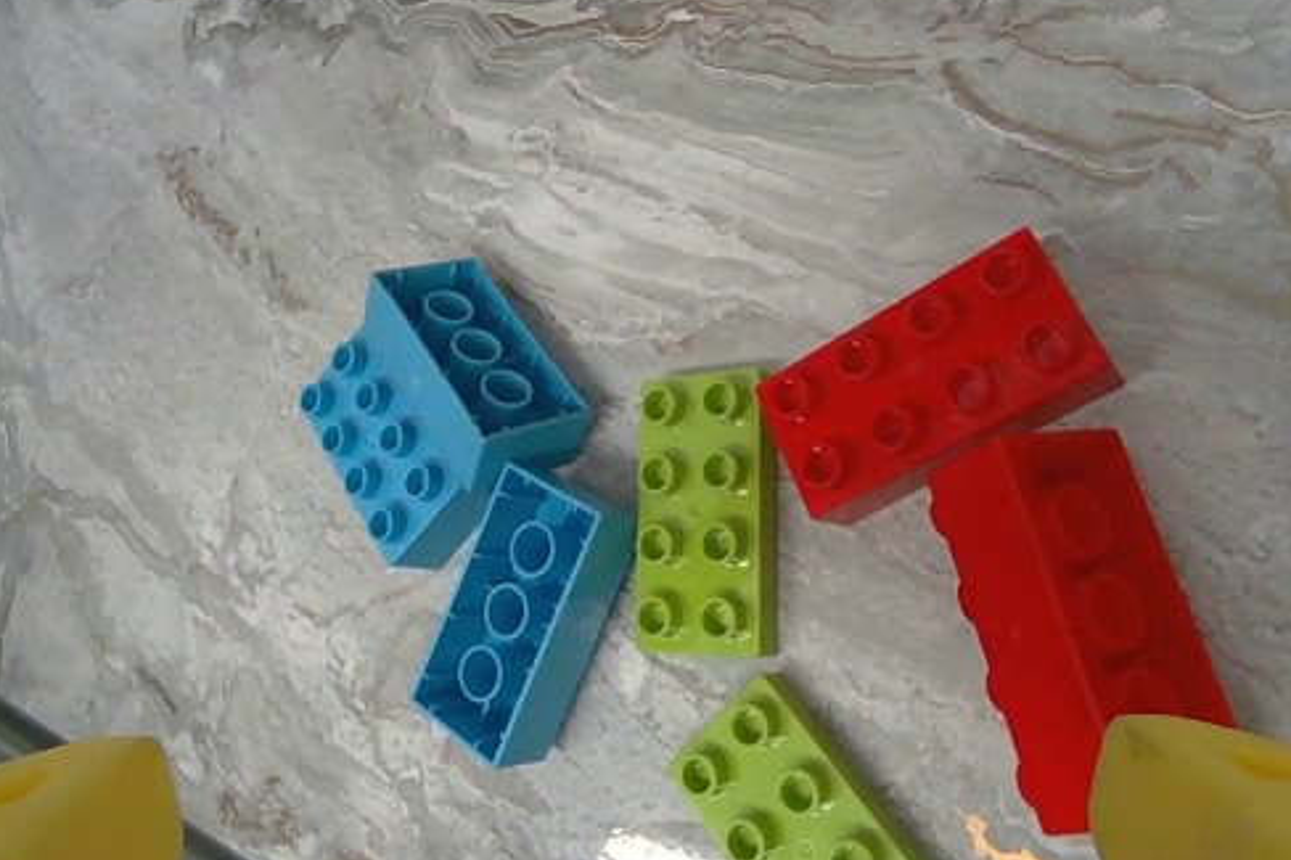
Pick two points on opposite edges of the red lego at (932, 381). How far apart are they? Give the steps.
Real size ≈ 6.3 cm
Endpoints: (785, 462), (1076, 304)
Apparent size = √((1076 - 785)² + (462 - 304)²) = 331 px
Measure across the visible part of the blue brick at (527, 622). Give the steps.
Real size ≈ 3.6 cm
Endpoints: (456, 593), (593, 649)
Apparent size = √((593 - 456)² + (649 - 593)²) = 148 px
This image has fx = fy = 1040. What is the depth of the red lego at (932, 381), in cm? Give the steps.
Distance = focal length · real size / apparent size = 1040 · 6.3 / 331 = 19.8 cm
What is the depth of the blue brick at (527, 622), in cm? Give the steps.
Distance = focal length · real size / apparent size = 1040 · 3.6 / 148 = 25.3 cm
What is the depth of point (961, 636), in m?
0.206
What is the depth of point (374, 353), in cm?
28.9
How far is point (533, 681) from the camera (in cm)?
23.2
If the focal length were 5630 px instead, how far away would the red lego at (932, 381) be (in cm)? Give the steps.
Distance = focal length · real size / apparent size = 5630 · 6.3 / 331 = 107.2 cm
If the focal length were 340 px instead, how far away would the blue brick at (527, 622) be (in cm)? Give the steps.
Distance = focal length · real size / apparent size = 340 · 3.6 / 148 = 8.3 cm
